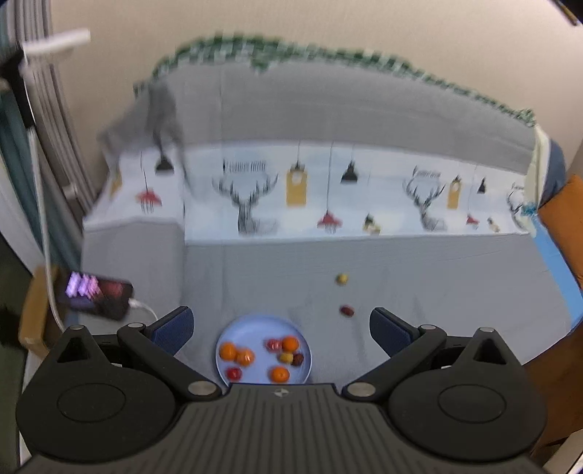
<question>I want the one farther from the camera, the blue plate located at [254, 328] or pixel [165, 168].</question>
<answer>pixel [165, 168]</answer>
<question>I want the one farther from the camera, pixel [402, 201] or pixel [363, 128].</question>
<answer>pixel [402, 201]</answer>
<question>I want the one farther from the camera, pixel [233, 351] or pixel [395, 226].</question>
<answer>pixel [395, 226]</answer>
